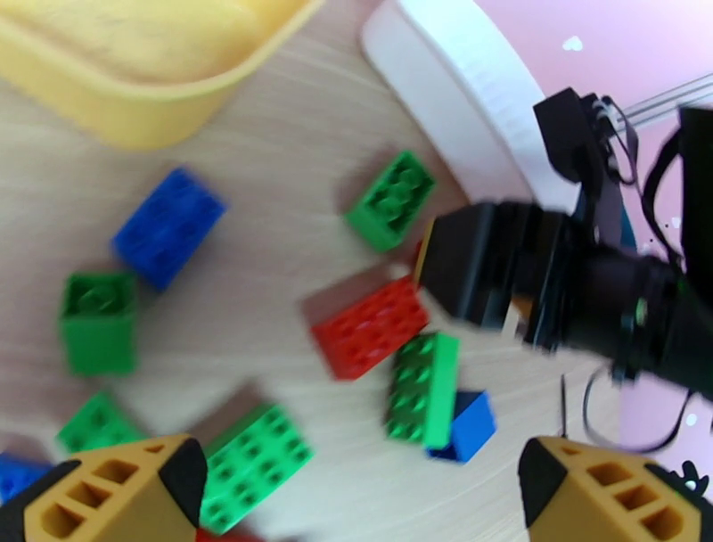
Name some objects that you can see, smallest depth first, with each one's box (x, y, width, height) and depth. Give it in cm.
1. green toy brick: [59, 273, 77, 103], 10.8 cm
2. green toy brick: [56, 392, 91, 62], 10.8 cm
3. blue toy brick: [112, 168, 114, 123], 13.9 cm
4. green toy brick: [201, 404, 112, 131], 14.5 cm
5. yellow plastic container: [0, 0, 324, 150], 15.1 cm
6. red toy brick: [312, 276, 117, 105], 18.3 cm
7. green toy brick: [386, 333, 73, 116], 19.0 cm
8. blue toy brick: [427, 391, 69, 73], 20.5 cm
9. green toy brick: [345, 152, 90, 99], 21.0 cm
10. white plastic object: [362, 0, 217, 213], 21.7 cm

